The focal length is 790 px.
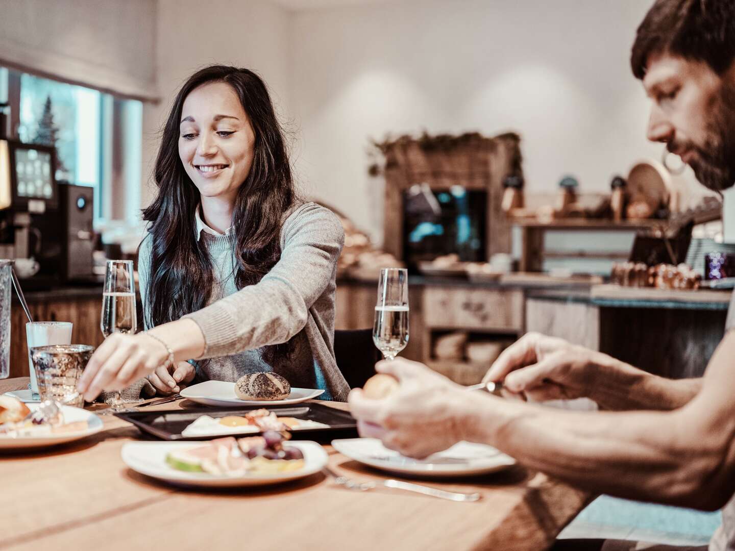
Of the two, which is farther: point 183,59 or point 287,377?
point 183,59

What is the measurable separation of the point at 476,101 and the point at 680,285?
3712mm

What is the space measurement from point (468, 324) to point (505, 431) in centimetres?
475

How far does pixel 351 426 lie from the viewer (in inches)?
49.9

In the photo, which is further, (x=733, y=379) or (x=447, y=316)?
(x=447, y=316)

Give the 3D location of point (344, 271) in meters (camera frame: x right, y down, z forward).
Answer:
(-0.17, -0.03, 5.88)

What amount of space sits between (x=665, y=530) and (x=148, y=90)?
4.70 m

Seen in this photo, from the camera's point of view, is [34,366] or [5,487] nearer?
[5,487]

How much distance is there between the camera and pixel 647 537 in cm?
292

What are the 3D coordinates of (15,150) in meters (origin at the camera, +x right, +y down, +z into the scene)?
(-1.69, -0.60, 3.80)

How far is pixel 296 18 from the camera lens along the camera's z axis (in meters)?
7.69

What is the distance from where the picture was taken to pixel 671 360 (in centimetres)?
388

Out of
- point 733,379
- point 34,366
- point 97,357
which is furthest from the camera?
point 34,366

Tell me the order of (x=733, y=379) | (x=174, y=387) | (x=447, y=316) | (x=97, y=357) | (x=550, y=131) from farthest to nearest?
1. (x=550, y=131)
2. (x=447, y=316)
3. (x=174, y=387)
4. (x=97, y=357)
5. (x=733, y=379)

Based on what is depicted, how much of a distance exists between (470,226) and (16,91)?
378cm

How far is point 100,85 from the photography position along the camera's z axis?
18.1ft

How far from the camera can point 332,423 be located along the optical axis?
1300 mm

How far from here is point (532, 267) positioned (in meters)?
6.59

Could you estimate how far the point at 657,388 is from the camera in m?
1.21

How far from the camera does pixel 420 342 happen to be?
5.78 m

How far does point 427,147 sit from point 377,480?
20.0 feet

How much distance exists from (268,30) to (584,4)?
2823 millimetres

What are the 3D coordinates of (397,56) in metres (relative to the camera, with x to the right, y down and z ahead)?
(0.28, -2.00, 7.23)
